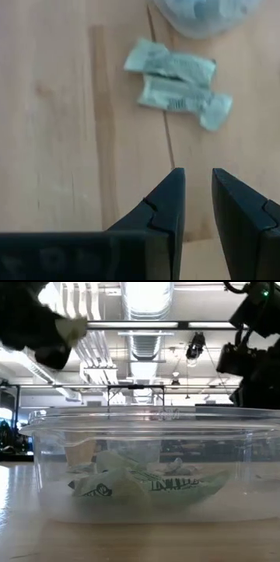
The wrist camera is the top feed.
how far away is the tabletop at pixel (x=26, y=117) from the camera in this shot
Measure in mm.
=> 173 mm
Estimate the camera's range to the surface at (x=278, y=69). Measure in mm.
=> 164 mm
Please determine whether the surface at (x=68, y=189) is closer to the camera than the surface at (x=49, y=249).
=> No
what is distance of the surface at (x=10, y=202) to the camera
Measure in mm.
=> 158 mm
